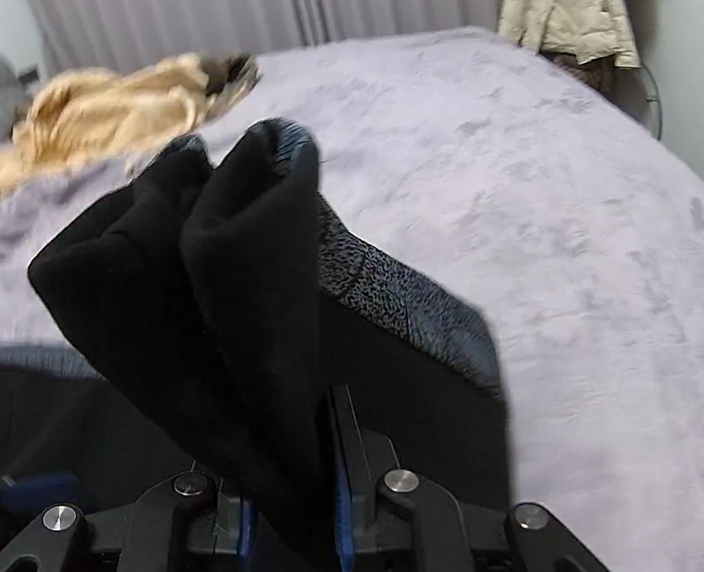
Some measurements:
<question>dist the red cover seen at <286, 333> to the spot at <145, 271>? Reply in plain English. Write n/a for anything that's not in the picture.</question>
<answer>n/a</answer>
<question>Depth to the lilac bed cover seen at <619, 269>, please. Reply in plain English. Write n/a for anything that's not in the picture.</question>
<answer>Somewhere near 0.326 m.</answer>
